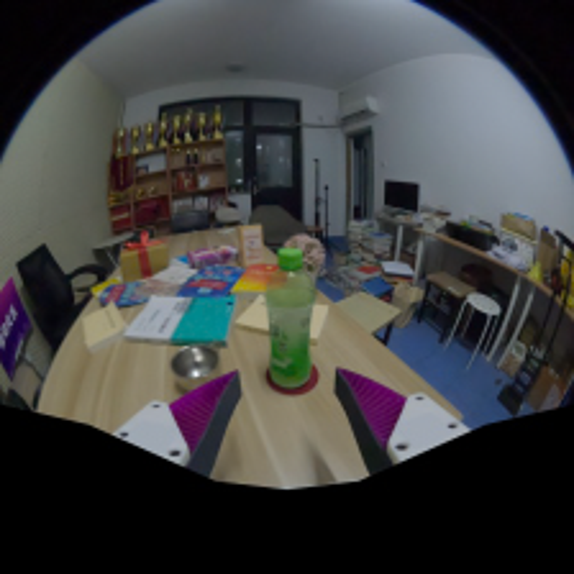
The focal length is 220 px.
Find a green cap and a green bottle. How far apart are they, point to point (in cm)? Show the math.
Green cap: pixel (290, 260), depth ≈ 23.9 cm
Green bottle: pixel (290, 290), depth ≈ 24.1 cm
Gap across the image ≈ 3.3 cm
Depth gap = 24.1 − 23.9 = 0.2 cm
Distance = √(gap across the image² + depth gap²) = √(3.3² + 0.2²) = 3.3 cm
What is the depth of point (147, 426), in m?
0.068
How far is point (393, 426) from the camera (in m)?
0.077
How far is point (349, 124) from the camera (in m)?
2.870
